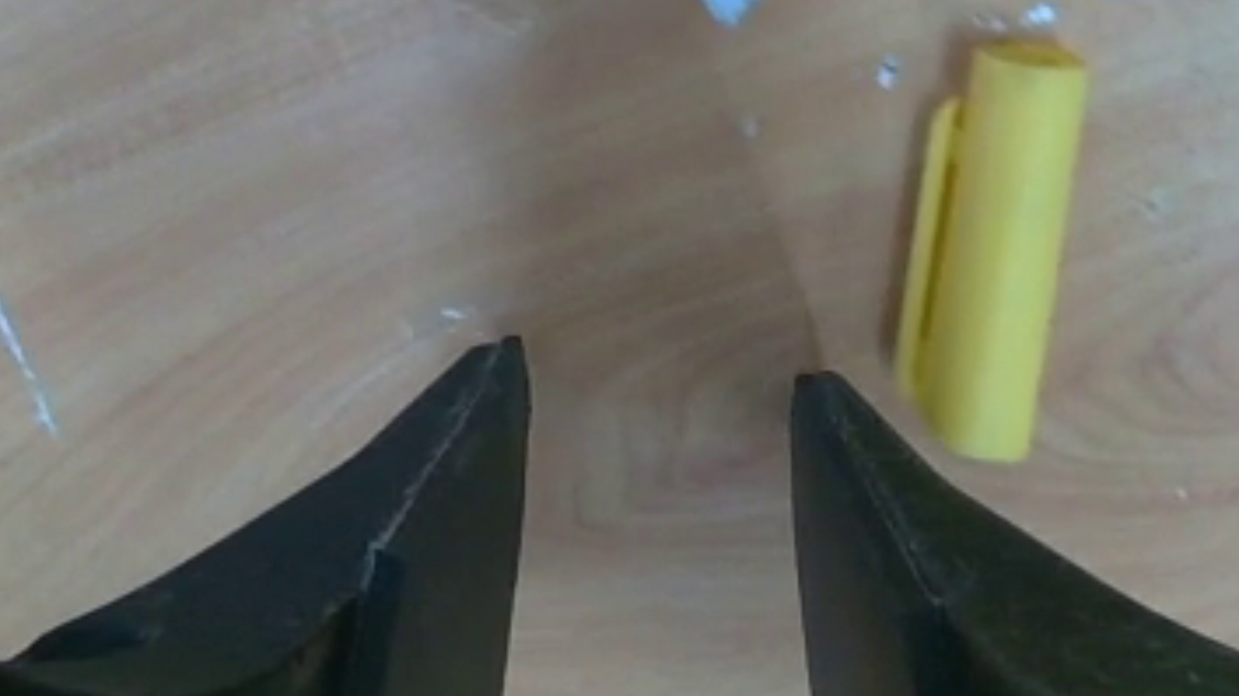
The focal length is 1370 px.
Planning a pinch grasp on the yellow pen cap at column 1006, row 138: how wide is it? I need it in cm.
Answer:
1.4 centimeters
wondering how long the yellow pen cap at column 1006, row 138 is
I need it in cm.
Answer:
4.2 centimeters
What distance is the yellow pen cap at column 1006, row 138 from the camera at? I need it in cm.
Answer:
13.2 centimeters
